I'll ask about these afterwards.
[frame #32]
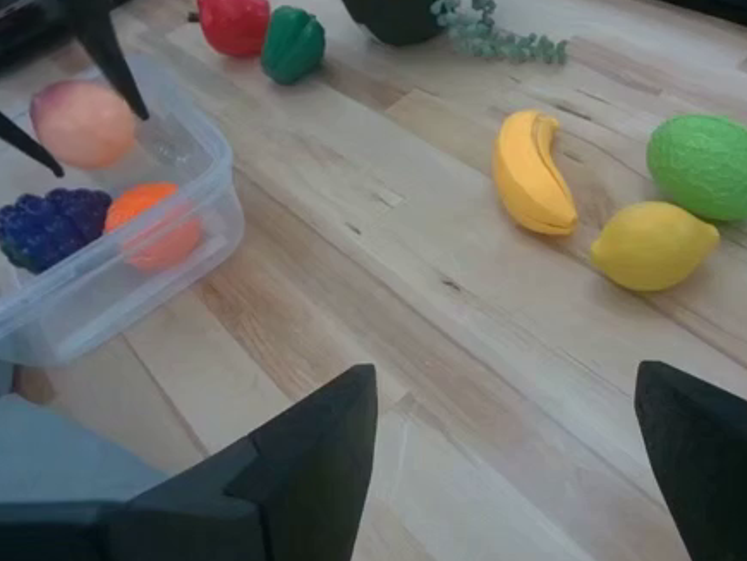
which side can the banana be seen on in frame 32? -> right
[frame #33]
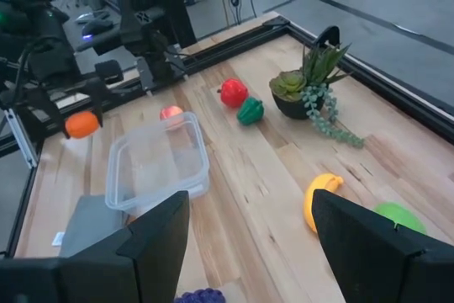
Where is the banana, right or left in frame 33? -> right
